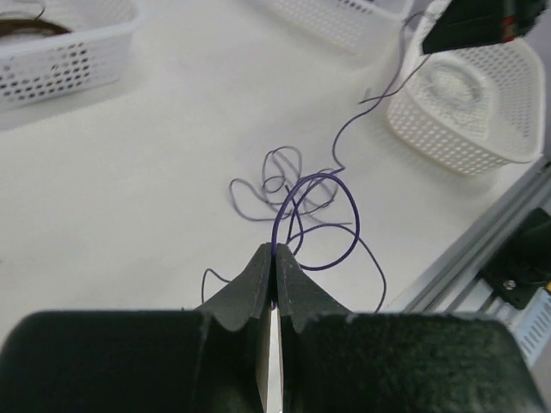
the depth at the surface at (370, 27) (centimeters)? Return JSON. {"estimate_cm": 55.1}
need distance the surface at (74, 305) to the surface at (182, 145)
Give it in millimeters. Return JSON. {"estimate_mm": 221}
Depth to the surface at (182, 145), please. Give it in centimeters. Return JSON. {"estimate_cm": 43.3}
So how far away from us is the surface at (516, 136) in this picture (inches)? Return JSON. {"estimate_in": 21.9}
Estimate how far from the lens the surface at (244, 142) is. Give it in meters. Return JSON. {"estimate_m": 0.461}
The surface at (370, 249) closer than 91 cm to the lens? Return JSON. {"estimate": true}
